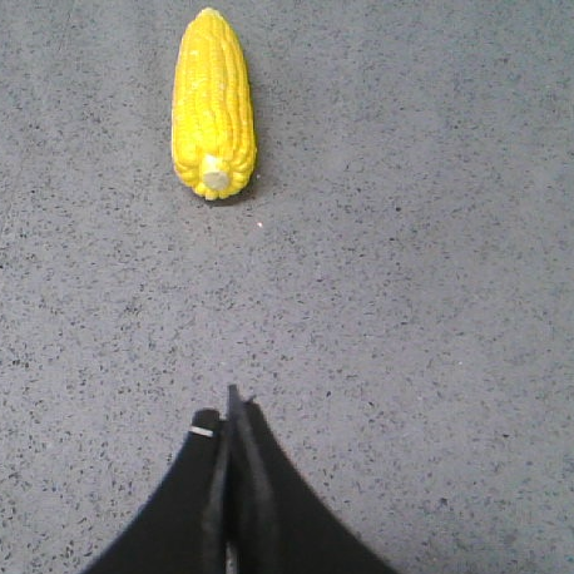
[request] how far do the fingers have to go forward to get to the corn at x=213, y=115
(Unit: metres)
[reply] 0.268 metres.
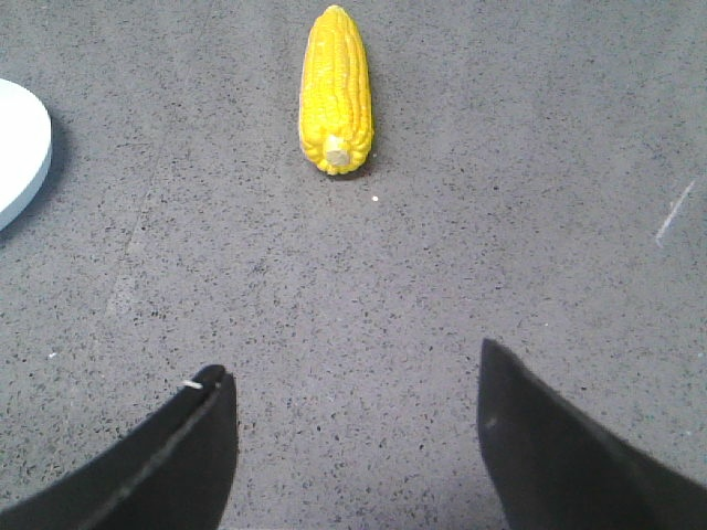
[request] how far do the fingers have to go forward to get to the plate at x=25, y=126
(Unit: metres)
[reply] 0.296 metres.
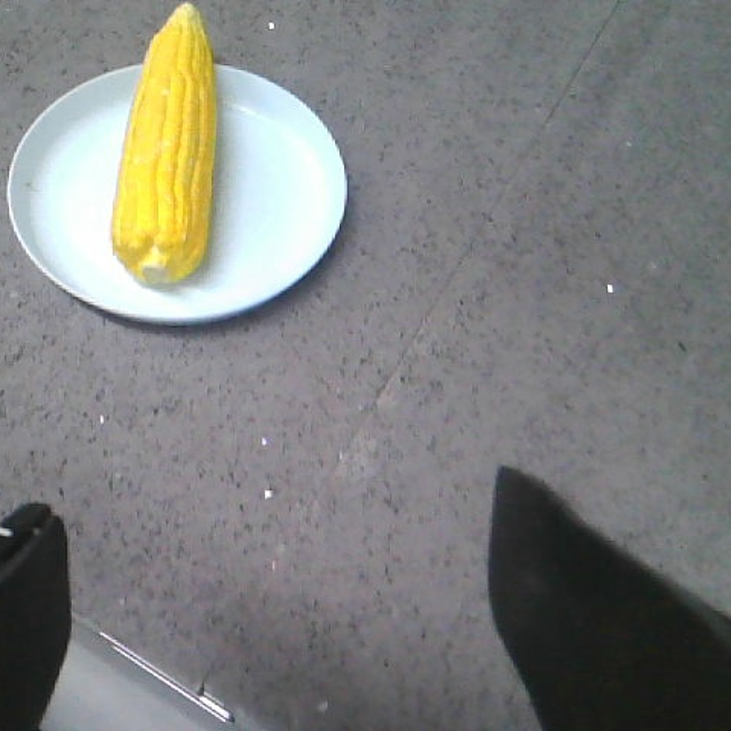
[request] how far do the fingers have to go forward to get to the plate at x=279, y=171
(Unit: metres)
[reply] 0.350 metres.
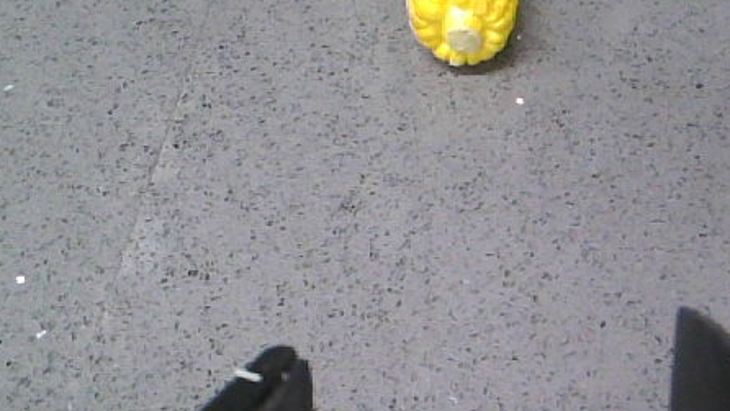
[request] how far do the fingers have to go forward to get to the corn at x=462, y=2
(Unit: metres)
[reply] 0.250 metres.
